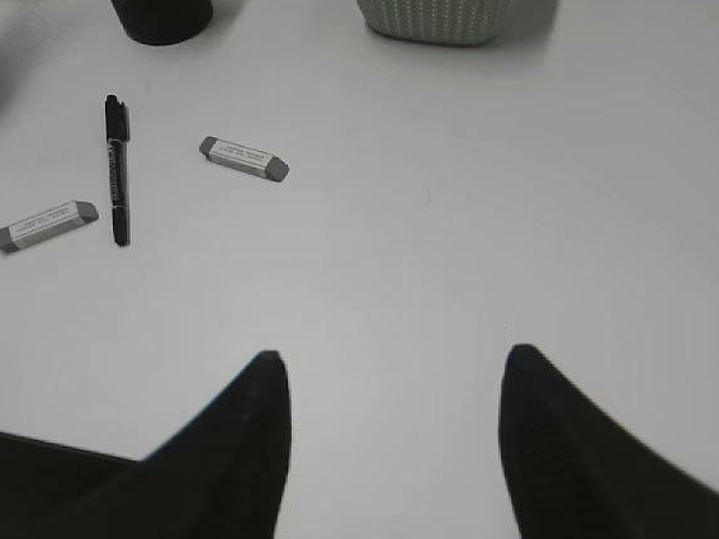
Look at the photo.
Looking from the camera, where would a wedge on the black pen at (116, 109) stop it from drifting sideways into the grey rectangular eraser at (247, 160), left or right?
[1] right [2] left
1

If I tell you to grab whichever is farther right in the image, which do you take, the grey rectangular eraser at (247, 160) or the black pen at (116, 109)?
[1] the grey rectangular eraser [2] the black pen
1

